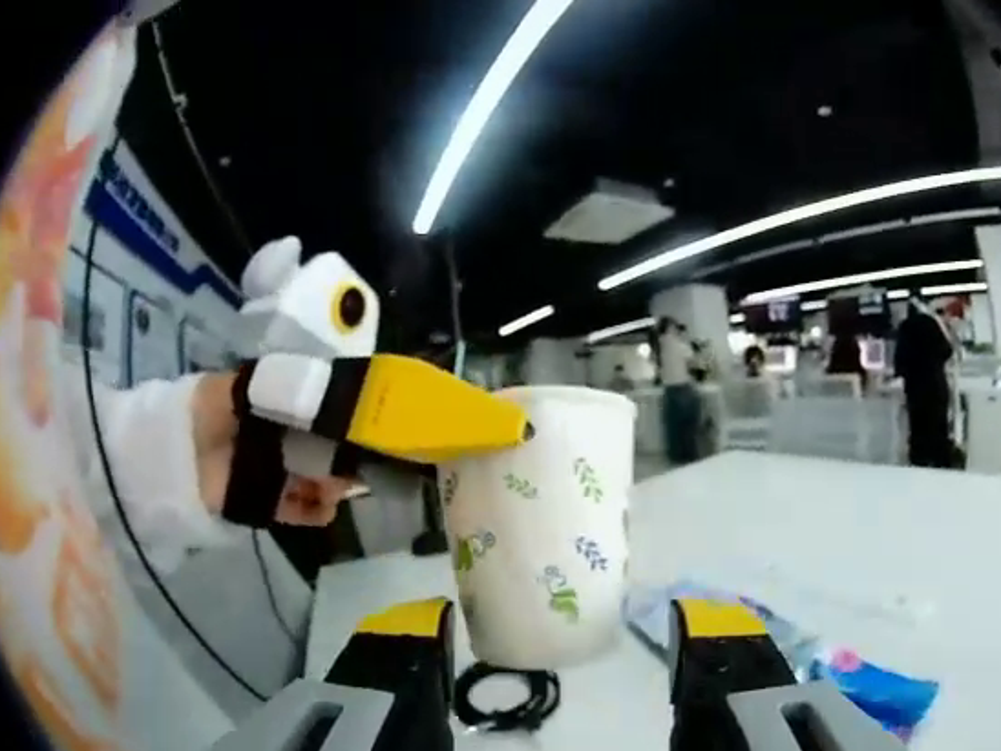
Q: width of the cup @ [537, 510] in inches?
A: 2.2 inches
